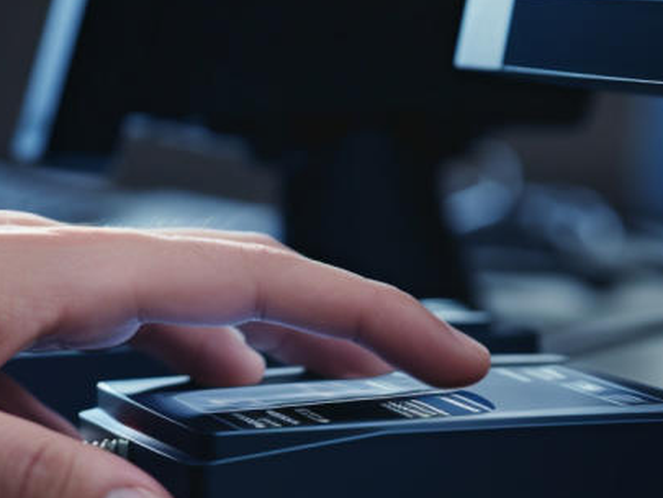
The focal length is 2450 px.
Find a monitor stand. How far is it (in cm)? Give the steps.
Position in the image: (375, 210)
Edge pixels: (290, 149), (478, 298)
Span in pixels = √((478 − 290)² + (298 − 149)²) = 240 px
Real span ≈ 8.1 cm
Depth = focal length × real span / span in pixels = 2450 × 8.1 / 240 = 82.7 cm
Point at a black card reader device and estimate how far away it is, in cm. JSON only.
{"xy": [441, 474], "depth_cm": 51.0}
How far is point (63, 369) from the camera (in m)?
0.59
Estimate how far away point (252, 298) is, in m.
0.53
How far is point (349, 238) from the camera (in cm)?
82.4
